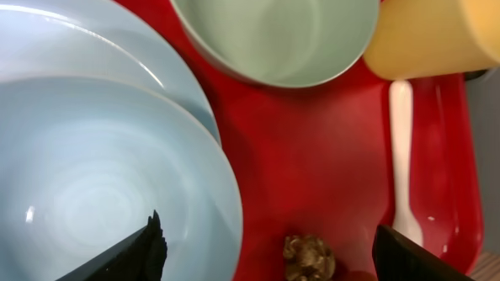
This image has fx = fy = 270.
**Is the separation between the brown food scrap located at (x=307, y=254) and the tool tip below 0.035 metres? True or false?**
False.

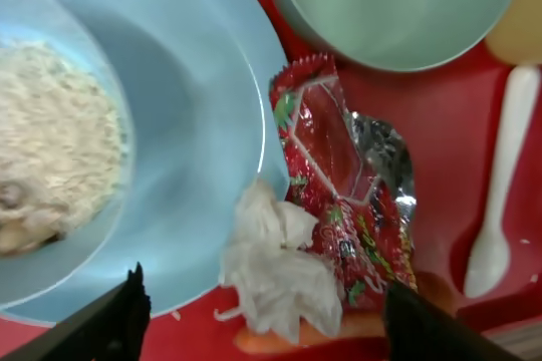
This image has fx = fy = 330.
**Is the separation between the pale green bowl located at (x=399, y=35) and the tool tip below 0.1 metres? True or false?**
False.

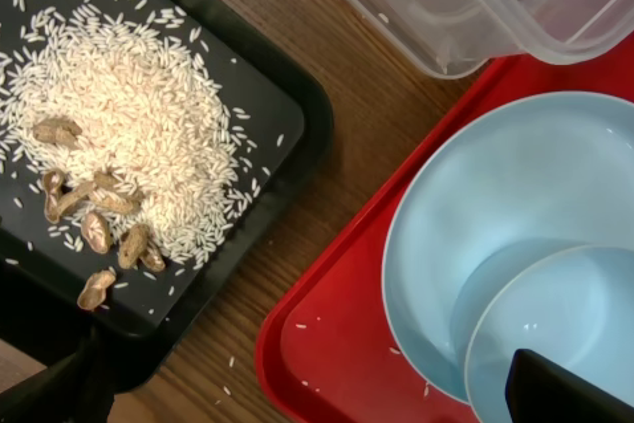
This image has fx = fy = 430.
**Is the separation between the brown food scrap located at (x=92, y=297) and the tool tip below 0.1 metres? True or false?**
False.

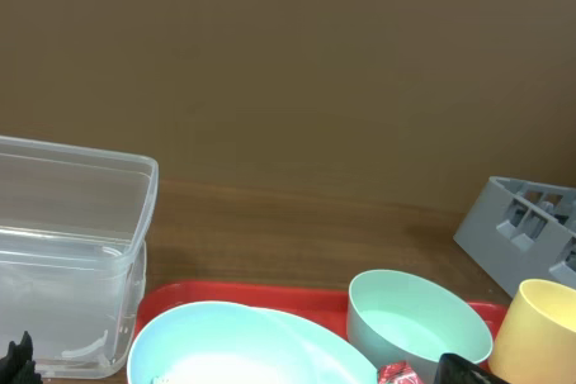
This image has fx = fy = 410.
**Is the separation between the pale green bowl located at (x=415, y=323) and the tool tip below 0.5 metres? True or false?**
True.

